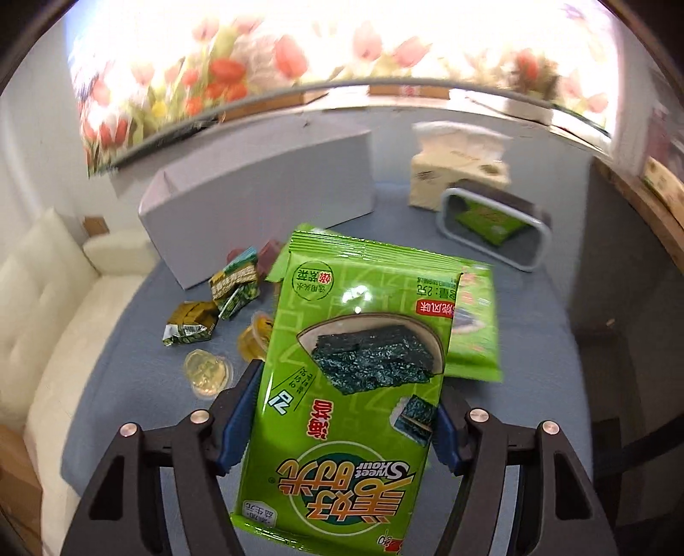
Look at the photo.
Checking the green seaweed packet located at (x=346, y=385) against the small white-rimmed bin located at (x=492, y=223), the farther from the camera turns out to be the small white-rimmed bin.
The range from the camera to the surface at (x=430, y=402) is eight centimetres.
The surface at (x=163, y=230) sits twenty-four centimetres from the camera.
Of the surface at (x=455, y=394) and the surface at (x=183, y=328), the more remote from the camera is the surface at (x=183, y=328).
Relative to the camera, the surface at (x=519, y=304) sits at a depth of twenty-three centimetres.
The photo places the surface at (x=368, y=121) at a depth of forty-two centimetres.
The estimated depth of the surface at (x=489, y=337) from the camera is nineteen centimetres.
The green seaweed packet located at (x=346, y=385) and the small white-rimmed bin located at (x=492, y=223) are twenty-six centimetres apart.
